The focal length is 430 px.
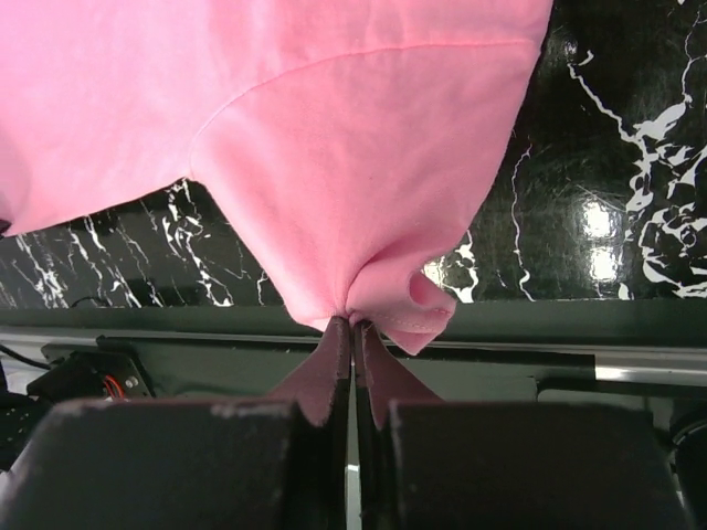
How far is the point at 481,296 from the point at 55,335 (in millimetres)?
547

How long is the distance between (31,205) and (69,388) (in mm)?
204

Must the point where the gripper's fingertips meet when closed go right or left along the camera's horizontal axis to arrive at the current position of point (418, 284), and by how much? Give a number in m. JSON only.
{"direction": "right", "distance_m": 0.023}

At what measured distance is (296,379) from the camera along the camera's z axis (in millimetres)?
92

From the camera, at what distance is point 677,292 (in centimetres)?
21.4

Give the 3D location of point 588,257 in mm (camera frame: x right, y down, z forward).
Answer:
(121, -6, 226)

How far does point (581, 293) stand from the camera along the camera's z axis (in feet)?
0.772

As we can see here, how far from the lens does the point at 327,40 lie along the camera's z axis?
0.221 m

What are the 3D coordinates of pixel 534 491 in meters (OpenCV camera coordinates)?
(0.012, 0.016, 0.030)

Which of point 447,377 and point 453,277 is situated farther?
point 447,377

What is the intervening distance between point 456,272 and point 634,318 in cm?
9.8

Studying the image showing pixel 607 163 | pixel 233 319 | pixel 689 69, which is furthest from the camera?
pixel 233 319

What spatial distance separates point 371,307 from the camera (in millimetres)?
145

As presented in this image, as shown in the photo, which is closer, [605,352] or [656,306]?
[656,306]

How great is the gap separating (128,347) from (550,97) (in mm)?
472

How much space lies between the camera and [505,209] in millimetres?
233

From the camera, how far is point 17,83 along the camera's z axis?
0.357 meters

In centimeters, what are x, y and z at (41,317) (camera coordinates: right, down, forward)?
(-40.4, 6.1, 54.6)

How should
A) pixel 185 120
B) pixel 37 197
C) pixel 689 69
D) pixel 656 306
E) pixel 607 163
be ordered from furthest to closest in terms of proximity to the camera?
pixel 37 197 → pixel 185 120 → pixel 656 306 → pixel 607 163 → pixel 689 69

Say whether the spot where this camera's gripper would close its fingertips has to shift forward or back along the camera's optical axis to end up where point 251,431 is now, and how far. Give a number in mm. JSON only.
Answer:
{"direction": "back", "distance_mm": 116}

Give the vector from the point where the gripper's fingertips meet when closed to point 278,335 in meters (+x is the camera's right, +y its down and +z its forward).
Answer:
(-0.064, 0.035, 0.213)

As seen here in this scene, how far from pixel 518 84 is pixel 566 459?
206mm

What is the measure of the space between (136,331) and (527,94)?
17.19 inches

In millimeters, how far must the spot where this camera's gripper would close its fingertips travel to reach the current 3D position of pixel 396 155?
95

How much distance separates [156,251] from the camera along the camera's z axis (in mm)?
381

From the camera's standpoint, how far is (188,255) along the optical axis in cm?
36.4

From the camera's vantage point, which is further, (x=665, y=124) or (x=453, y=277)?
(x=453, y=277)
